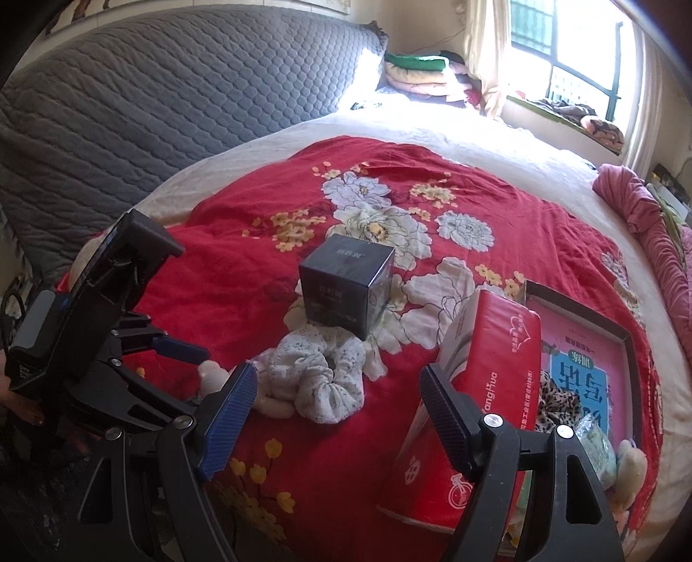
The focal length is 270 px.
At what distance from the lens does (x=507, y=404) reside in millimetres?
134

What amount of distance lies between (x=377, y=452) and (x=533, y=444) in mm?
157

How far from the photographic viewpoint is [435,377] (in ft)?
0.340

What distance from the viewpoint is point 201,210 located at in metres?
0.424

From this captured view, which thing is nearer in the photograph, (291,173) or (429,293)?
(429,293)

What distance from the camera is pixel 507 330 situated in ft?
0.556

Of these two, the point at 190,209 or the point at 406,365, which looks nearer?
the point at 406,365

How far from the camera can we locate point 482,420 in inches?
2.83

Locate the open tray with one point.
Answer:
(623, 333)

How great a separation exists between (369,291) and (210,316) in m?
0.188

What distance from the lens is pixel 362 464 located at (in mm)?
185

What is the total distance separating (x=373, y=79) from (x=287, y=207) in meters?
1.467

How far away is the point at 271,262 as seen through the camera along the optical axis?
0.341 metres

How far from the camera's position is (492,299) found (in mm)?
188

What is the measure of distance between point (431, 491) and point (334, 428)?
4.53 inches

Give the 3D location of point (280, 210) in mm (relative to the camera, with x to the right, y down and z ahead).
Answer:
(-101, -143, 421)

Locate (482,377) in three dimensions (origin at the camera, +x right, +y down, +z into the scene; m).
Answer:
(0.089, 0.051, 0.147)

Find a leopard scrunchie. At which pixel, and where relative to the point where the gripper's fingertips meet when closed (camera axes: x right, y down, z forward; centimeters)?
[558,402], offset (21.0, 6.7, 5.0)

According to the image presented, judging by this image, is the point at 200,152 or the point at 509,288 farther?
the point at 200,152

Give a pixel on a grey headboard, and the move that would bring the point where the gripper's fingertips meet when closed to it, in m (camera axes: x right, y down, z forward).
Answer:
(173,108), offset (-0.446, -0.535, 0.342)
